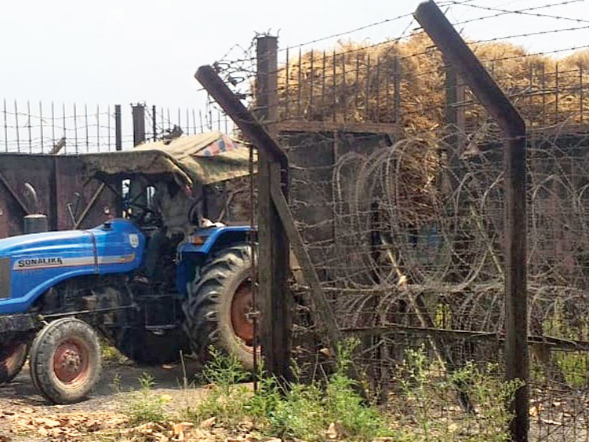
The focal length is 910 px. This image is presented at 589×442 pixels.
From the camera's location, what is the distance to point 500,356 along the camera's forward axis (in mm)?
6542

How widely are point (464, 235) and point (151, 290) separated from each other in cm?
385

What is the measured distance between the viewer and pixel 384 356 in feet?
24.3

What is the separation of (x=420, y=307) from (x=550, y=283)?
112 centimetres

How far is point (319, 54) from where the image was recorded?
10557 mm

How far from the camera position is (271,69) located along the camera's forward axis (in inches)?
292

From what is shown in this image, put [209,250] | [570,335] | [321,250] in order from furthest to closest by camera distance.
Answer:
[209,250] → [321,250] → [570,335]

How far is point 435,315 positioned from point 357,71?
2285mm

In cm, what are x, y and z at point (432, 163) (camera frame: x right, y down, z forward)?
(130, -54, 856)

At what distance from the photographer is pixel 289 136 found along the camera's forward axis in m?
7.74

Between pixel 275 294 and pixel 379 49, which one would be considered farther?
pixel 379 49

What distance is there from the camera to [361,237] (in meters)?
7.70

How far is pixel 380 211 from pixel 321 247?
23.7 inches

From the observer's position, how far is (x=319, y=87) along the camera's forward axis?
9.21 meters

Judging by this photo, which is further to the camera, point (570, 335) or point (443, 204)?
point (443, 204)

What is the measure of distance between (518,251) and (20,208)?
7.24m

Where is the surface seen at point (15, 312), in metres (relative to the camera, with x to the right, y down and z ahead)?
(-2.74, 0.90, 8.86)

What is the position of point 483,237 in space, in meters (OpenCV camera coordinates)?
(1.41, 0.12, 6.79)

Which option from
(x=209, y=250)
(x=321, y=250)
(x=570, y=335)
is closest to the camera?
(x=570, y=335)

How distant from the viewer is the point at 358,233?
7.62 meters

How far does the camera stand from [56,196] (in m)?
11.5

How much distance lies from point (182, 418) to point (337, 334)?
1302mm

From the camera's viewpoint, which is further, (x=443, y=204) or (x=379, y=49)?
(x=379, y=49)
